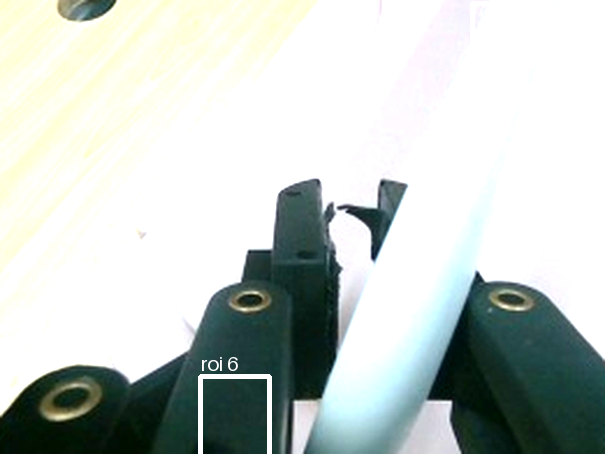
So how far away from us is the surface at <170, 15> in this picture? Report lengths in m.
0.404
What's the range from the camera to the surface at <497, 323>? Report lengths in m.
0.072
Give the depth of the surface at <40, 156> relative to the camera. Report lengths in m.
0.347
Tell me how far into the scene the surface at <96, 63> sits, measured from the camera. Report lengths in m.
0.385
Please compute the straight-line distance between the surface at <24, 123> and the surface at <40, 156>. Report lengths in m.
0.035
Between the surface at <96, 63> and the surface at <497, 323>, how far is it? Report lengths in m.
0.388
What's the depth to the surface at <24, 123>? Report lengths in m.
0.362
